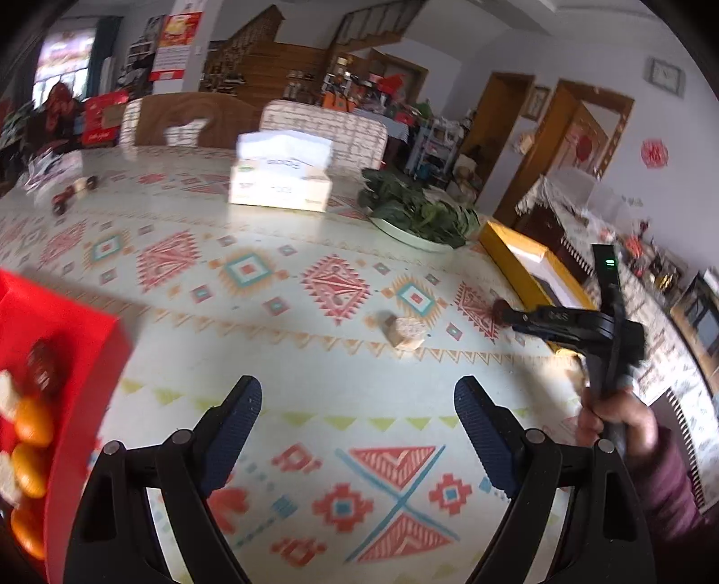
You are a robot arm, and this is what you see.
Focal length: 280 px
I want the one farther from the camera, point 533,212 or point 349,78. point 349,78
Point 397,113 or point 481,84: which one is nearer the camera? point 397,113
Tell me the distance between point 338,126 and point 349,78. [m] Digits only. 2.23
